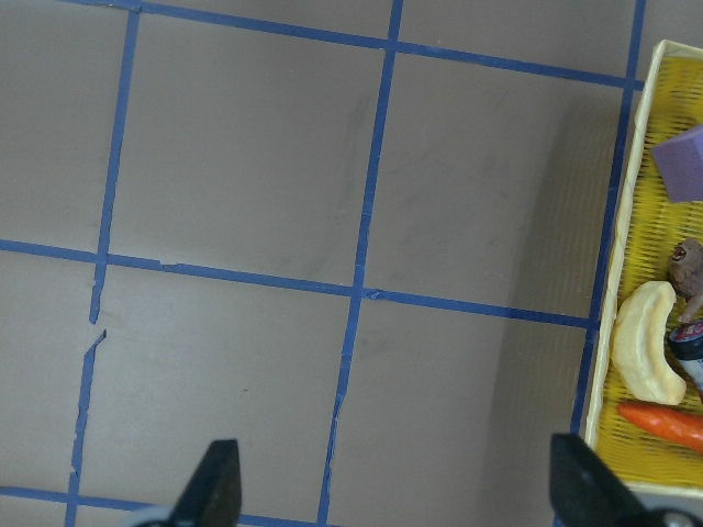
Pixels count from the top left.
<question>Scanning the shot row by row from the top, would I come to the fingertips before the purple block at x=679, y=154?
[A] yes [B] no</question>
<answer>B</answer>
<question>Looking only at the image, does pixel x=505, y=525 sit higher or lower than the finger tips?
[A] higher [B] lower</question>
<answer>B</answer>
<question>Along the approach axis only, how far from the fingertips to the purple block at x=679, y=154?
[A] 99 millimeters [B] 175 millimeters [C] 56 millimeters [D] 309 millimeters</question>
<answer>D</answer>
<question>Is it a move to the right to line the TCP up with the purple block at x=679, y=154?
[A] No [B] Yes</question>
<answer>B</answer>
